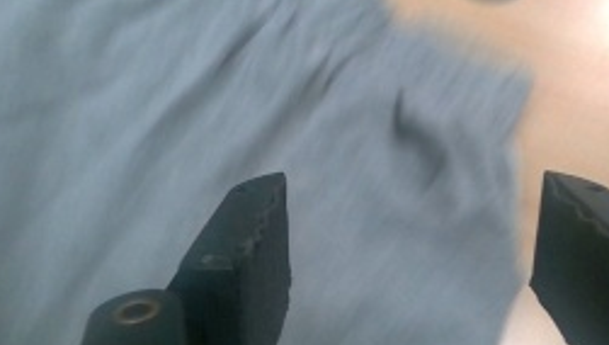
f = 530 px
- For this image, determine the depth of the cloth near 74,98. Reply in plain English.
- Looks like 28.0 centimetres.
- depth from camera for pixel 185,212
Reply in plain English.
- It's 24.4 centimetres away.
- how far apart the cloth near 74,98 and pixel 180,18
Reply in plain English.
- Roughly 7.0 centimetres.
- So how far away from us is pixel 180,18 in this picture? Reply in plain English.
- Pixel 180,18 sits about 30.1 centimetres away.
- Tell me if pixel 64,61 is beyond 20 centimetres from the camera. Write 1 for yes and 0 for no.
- 1
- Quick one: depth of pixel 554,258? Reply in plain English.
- Close to 8.8 centimetres.
